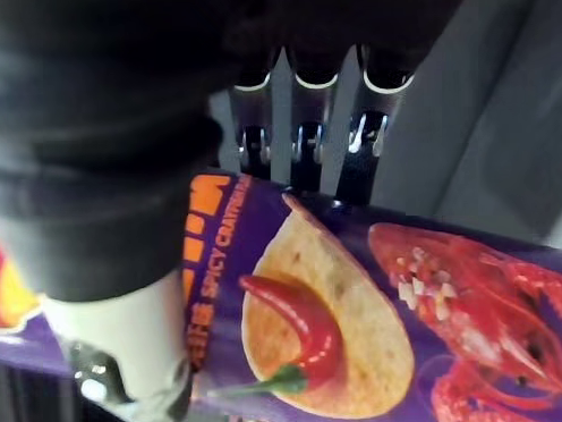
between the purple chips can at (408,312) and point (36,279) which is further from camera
the purple chips can at (408,312)
